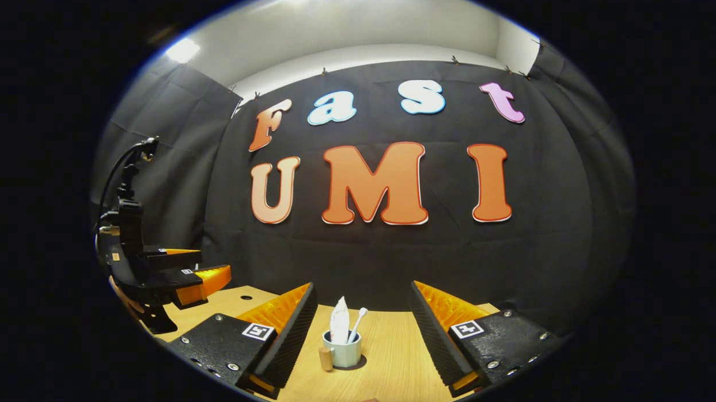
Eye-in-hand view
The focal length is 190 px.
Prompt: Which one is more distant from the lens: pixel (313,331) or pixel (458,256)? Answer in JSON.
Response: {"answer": "pixel (458,256)"}

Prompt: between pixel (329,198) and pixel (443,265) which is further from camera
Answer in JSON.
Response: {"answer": "pixel (329,198)"}

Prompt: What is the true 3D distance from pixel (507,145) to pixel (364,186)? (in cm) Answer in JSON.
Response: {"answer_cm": 55.7}

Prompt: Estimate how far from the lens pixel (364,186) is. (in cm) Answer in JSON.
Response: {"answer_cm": 60.2}

